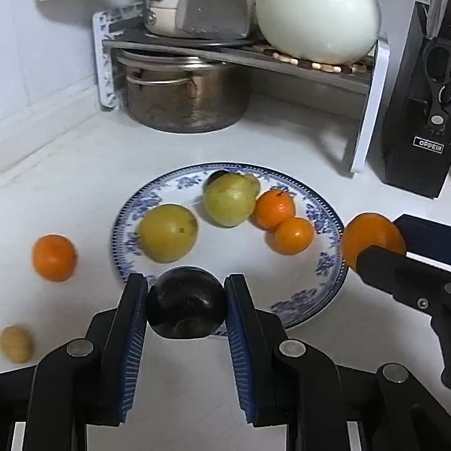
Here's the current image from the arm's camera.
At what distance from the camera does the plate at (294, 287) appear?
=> The depth is 26.4 cm.
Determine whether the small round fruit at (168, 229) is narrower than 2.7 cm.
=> no
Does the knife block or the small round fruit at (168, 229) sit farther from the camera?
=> The knife block is more distant.
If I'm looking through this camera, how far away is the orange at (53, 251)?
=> Approximately 26.4 cm.
